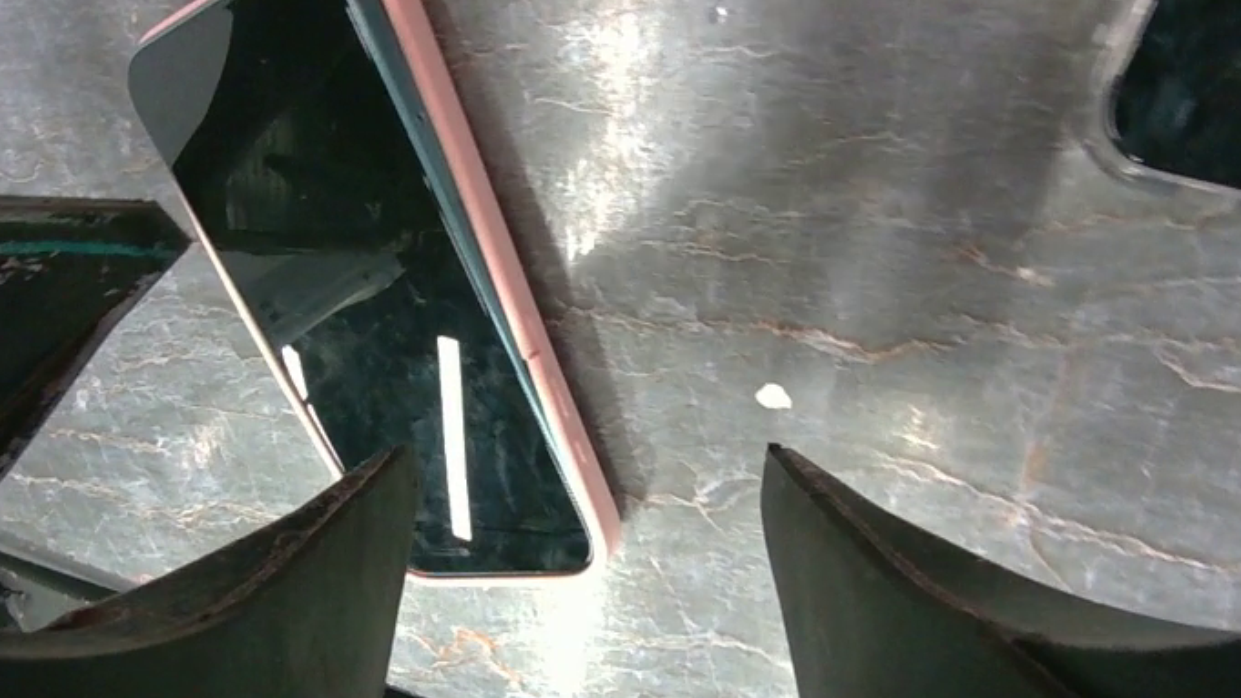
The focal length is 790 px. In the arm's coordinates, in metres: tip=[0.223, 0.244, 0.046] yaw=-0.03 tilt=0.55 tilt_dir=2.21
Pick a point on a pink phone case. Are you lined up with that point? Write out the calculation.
Pink phone case: pixel (518, 312)
Going straight down, the gripper lands at: (646, 380)
Error right in the image ≈ -0.025 m
Error up in the image ≈ 0.019 m
Image right, in the arm's axes = (cos(yaw), sin(yaw)) = (cos(-0.03), sin(-0.03)) = (1.000, -0.030)
Image up, in the arm's axes = (-sin(yaw), cos(yaw)) = (0.030, 1.000)
Move = error right × image right + error up × image up = -0.025 × (1.000, -0.030) + 0.019 × (0.030, 1.000) = (-0.024, 0.020) m
New position = tip + move = (0.223, 0.244) + (-0.024, 0.020) = (0.199, 0.264) m
Distance to move = √((-0.024)² + 0.020²) = 0.031 m
Lined up (within 0.02 m)? 0.031 ≥ 0.02, so no
